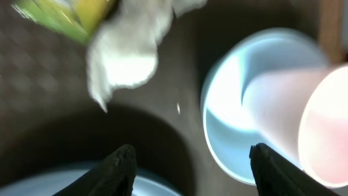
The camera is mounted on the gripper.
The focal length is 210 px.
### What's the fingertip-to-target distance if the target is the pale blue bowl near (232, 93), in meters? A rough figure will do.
0.11

